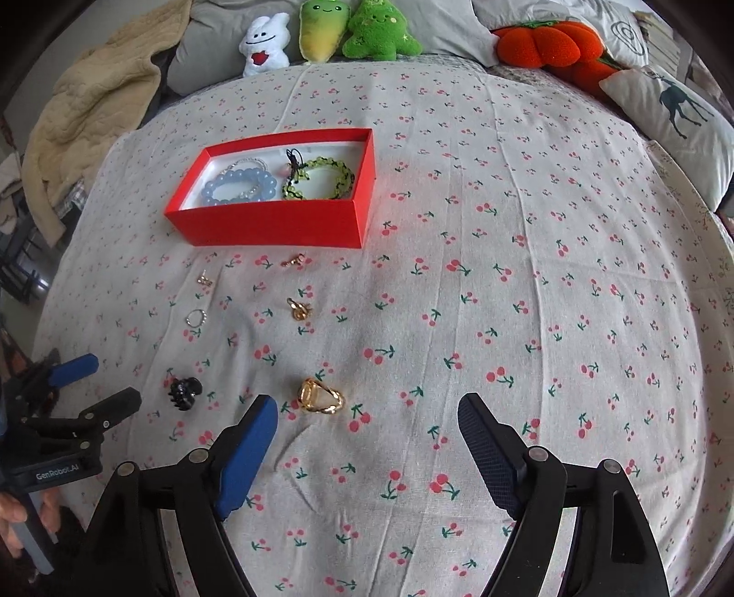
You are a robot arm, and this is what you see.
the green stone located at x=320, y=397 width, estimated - 0.7 inches.
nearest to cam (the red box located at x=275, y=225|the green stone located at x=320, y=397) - The green stone.
